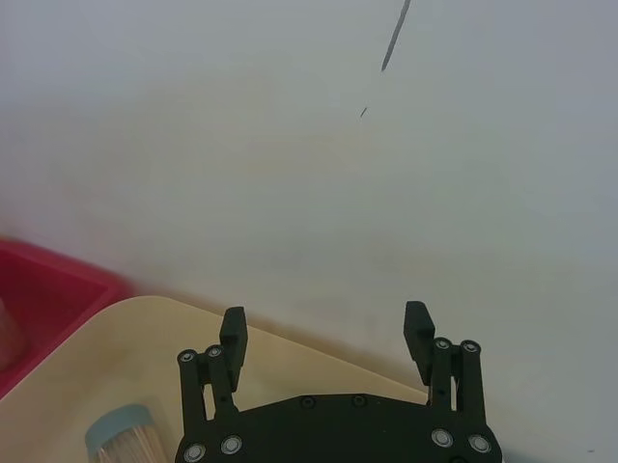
Which of the two, point <369, 154> or point <150, 318>, is further from the camera? Answer: point <150, 318>
Which of these is closer to the viewer: point <527, 239> or point <135, 185>? Answer: point <527, 239>
Point <120, 424> or point <468, 409>: which one is nearer the camera? Answer: point <468, 409>
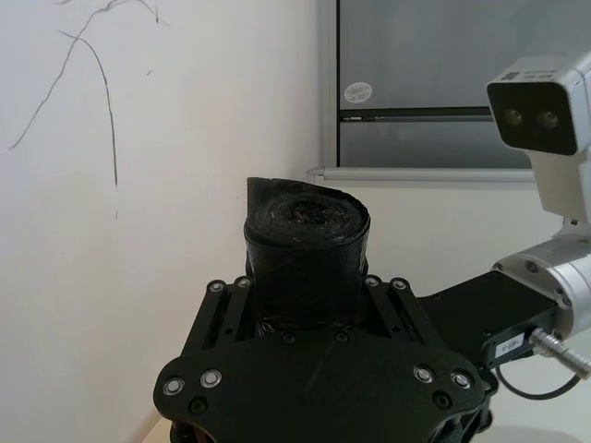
Which of the two, point <150, 30> or point <217, 198>, is further from the camera? Answer: point <217, 198>
Which of these is closer to the viewer: point <219, 263> or point <391, 83>? Answer: point <219, 263>
Point <77, 413> or point <568, 86>: which one is nearer the camera? Answer: point <568, 86>
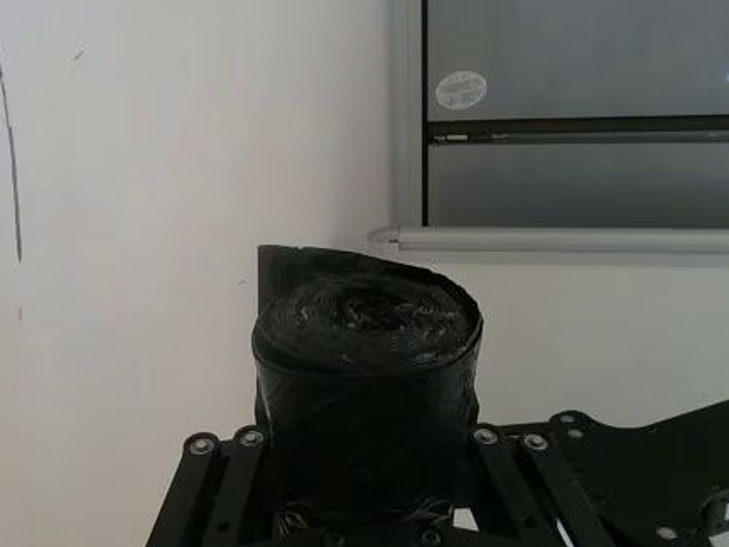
Which of the two, point <704, 297> or point <584, 97>, is further from the camera? Answer: point <584, 97>
Which of these is closer to the viewer: point <574, 58> or point <235, 541>? Answer: point <235, 541>
Point <319, 294> or point <419, 541>: which one is nearer the camera? Answer: point <419, 541>
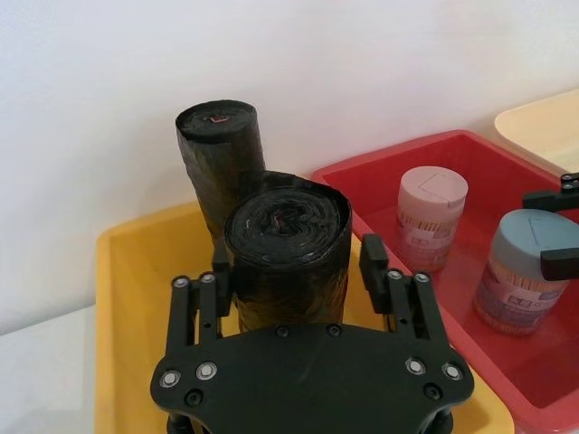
Which of the two, point <341, 410> or point <306, 329>, is further from the camera? Answer: point <306, 329>
Which of these is closer to the viewer: point <342, 253> or point <472, 18>? Answer: point <342, 253>
Point <288, 409> or point <467, 45>: which one is nearer the camera? Answer: point <288, 409>
